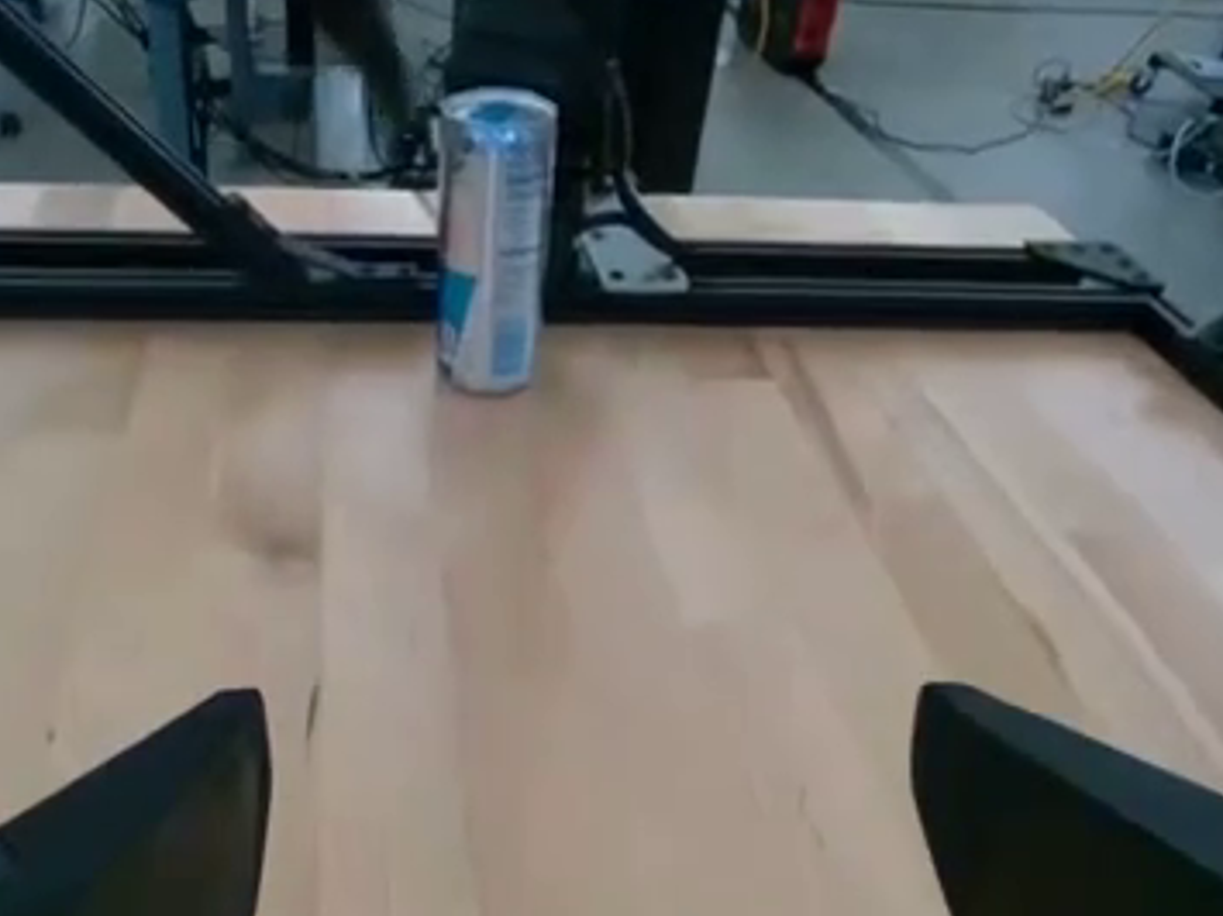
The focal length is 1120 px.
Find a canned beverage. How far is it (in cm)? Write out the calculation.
Pixel: (497, 118)
Edge pixels: (497, 91), (497, 390)
Size in pixels = 390 - 91 = 299 px
Physical size ~ 13.8 cm
Depth = focal length * physical size / size in pixels = 1120 * 13.8 / 299 = 51.7 cm
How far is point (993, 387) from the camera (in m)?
0.60
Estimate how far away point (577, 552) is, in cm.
46.9
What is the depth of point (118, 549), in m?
0.46
